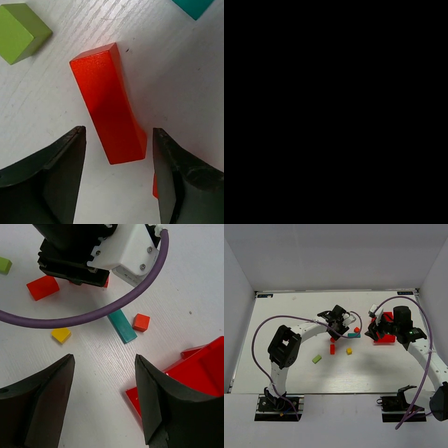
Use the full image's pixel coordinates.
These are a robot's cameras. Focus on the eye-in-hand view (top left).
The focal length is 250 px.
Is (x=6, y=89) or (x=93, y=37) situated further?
(x=6, y=89)

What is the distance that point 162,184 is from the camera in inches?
4.18

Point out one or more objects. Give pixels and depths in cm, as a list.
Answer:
- red-orange bar (109, 102): 15.0 cm
- lime cube (15, 32): 14.4 cm

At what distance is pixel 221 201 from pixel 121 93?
4.16 inches

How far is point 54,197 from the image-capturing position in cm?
9.3

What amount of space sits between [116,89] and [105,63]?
0.017 metres

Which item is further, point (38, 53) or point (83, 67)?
point (38, 53)

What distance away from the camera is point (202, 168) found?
0.084 metres

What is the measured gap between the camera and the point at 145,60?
16.0 cm

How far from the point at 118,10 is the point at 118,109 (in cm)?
6.0

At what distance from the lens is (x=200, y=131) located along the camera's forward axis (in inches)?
6.86

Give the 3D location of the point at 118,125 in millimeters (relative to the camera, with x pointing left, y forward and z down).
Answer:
(-4, 156, 8)

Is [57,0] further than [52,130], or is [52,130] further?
[52,130]

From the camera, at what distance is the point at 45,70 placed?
0.581 feet

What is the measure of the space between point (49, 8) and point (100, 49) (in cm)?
4.4

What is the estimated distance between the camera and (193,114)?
17.0 centimetres

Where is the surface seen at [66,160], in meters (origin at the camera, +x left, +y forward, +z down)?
(0.019, 0.107, 0.020)

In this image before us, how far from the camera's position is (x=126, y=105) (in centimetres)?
14.9
